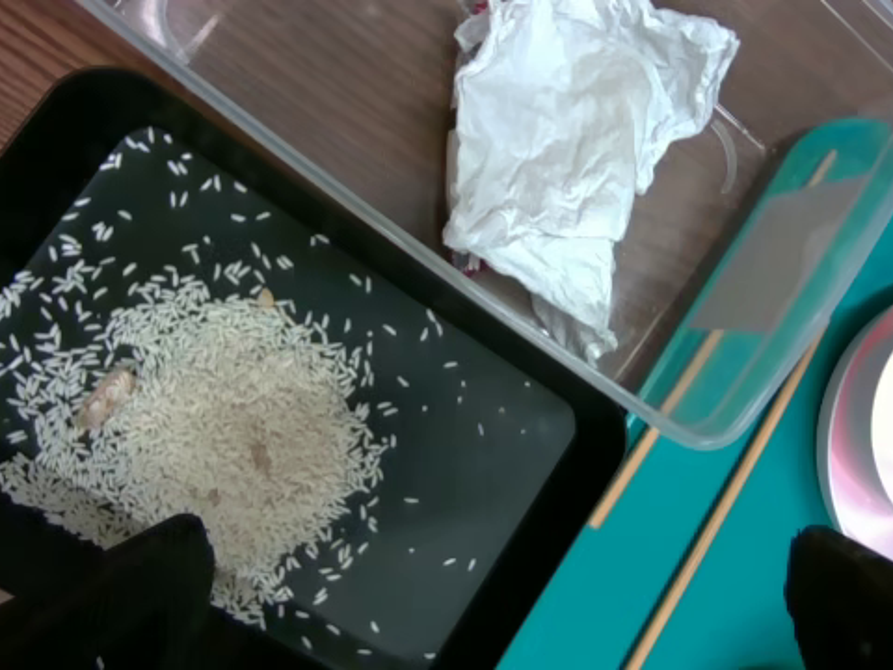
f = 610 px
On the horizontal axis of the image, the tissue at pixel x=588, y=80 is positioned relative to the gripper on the right.
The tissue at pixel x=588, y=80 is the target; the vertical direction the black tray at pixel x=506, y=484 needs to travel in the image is up.
